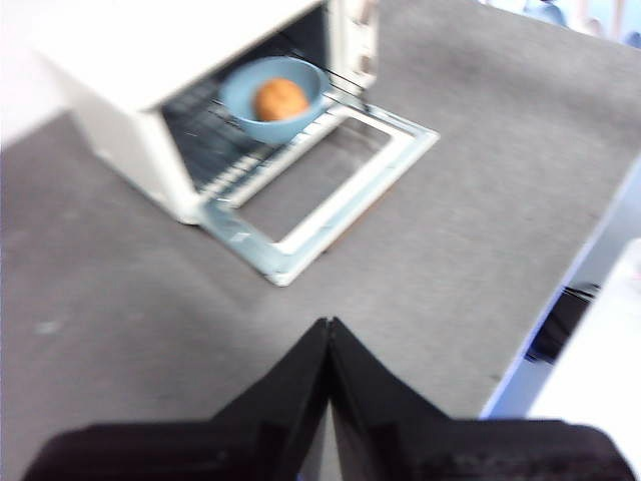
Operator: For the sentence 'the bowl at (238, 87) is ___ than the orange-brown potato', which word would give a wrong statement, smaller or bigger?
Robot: smaller
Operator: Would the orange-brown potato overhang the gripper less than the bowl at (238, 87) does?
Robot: yes
